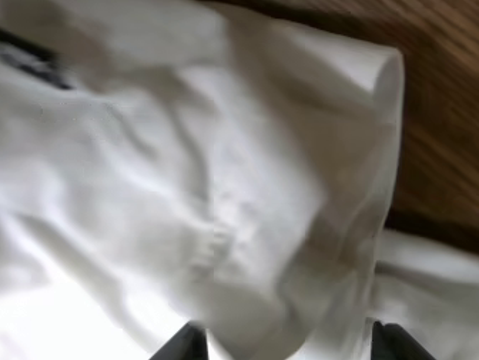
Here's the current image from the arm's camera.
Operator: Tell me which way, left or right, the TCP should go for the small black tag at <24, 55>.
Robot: left
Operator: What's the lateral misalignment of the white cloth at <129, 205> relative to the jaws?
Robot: left: 4.0 cm
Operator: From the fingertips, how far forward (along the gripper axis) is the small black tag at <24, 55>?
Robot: 2.9 cm
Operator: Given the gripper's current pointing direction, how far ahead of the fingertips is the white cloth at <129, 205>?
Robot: 2.2 cm
